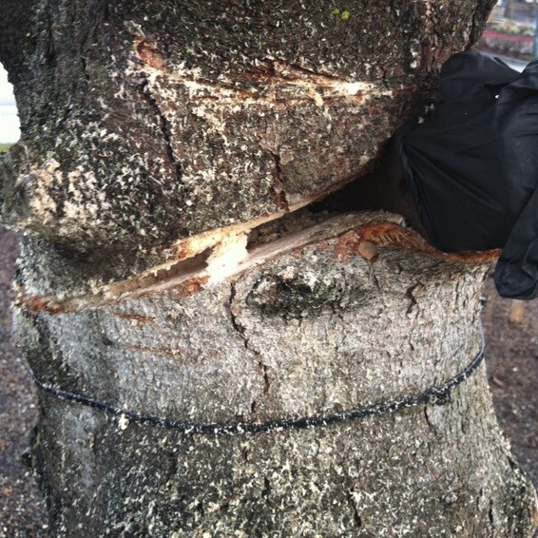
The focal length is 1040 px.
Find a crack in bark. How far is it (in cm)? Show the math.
Location: (248, 347)
Edge pixels: (230, 286), (265, 395)
Span in the image = √((265 - 230)² + (395 - 286)²) = 114 px
Actual span ≈ 10.3 cm
Distance from the camera = focal length · actual span / span in the image = 1040 · 10.3 / 114 = 94.0 cm
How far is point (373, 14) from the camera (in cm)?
92.9
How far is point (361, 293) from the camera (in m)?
0.958
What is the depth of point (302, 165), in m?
0.935
